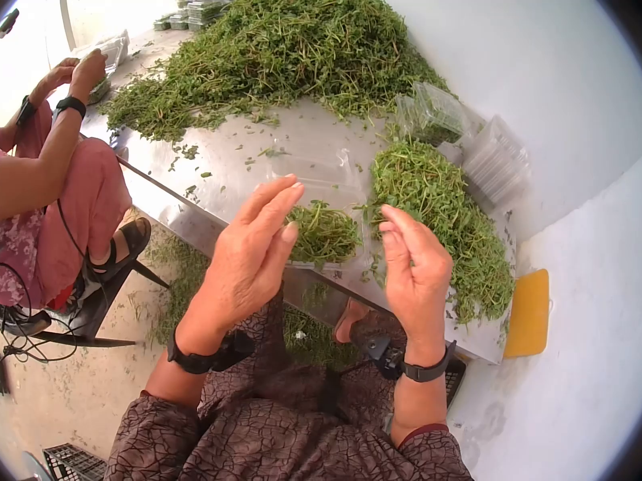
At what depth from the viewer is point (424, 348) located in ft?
0.720

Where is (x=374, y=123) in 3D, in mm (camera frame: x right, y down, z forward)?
(114, -245, 470)

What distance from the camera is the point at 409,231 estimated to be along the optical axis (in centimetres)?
21.7

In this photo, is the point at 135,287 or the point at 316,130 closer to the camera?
the point at 316,130

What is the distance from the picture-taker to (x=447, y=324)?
0.338m

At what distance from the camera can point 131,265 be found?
0.558m

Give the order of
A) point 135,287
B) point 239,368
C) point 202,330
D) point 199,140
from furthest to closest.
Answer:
point 135,287, point 239,368, point 199,140, point 202,330

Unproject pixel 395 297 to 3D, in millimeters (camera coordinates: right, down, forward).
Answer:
(70, 53, 218)

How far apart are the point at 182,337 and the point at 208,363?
0.046m

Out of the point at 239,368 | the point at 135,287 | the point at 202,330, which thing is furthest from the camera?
the point at 135,287

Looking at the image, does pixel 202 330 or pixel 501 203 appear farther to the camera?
pixel 501 203

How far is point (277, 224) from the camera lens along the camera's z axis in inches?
7.94

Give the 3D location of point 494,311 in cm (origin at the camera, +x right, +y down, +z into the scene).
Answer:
(32.0, 12.8, 35.6)

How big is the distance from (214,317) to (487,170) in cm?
49.0

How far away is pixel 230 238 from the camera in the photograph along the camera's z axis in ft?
0.629

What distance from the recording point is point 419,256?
209 millimetres

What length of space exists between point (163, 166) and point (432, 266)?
1.267 feet

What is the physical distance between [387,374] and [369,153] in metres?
0.365

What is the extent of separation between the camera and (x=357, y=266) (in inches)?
12.95

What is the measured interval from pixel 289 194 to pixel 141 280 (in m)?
1.076

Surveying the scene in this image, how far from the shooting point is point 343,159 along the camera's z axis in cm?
38.8

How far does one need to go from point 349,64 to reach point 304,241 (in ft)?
1.484
